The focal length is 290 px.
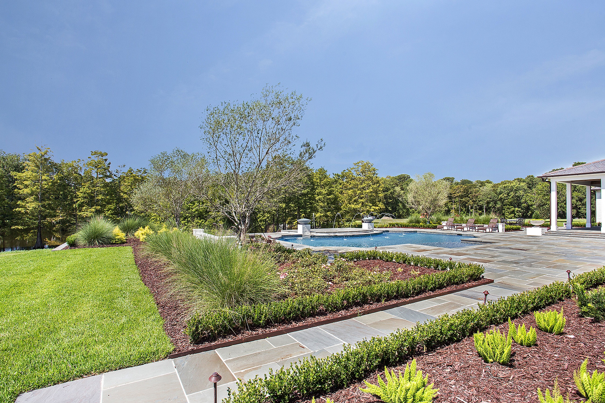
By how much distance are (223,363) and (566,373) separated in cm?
285

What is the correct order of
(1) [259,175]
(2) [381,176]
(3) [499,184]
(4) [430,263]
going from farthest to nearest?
1. (3) [499,184]
2. (2) [381,176]
3. (1) [259,175]
4. (4) [430,263]

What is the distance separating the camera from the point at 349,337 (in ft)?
10.4

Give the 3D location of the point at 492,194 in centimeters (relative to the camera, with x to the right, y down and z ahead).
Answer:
(2193, -82, 3328)

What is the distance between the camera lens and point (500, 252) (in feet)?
30.9

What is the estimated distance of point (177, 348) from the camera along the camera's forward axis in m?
2.87

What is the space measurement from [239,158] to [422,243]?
31.8 feet

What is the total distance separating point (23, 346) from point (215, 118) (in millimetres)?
6599

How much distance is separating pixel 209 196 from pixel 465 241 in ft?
39.0

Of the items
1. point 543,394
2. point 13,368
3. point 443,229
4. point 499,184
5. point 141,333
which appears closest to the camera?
point 543,394

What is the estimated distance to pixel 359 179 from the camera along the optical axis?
23828mm

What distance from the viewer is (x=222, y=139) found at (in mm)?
8383

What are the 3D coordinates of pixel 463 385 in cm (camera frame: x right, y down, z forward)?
(120, 137, 214)

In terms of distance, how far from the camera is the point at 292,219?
23.3 metres

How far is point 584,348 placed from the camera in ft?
8.85

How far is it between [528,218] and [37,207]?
42.2 m

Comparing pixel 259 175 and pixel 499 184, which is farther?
pixel 499 184

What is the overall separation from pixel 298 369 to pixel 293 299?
5.17ft

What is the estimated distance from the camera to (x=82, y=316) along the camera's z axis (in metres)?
3.74

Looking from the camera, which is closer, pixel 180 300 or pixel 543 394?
pixel 543 394

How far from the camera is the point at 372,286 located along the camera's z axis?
4395mm

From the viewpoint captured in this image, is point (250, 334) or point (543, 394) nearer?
point (543, 394)

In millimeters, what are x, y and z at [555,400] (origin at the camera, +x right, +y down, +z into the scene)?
(1472, 1162, 1676)
